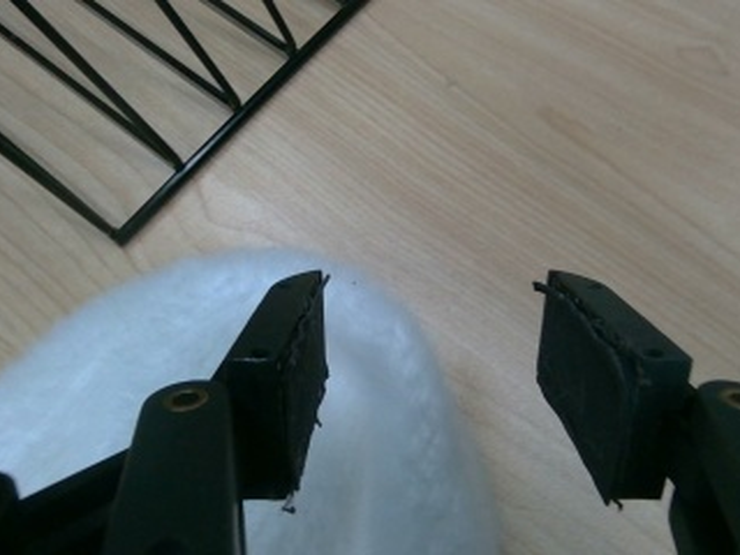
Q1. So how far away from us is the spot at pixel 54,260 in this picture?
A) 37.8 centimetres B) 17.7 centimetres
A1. B

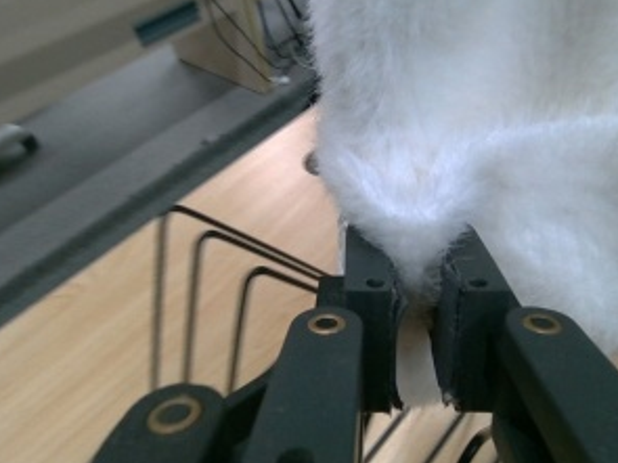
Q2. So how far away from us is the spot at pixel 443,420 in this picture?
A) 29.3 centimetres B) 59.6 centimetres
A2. A

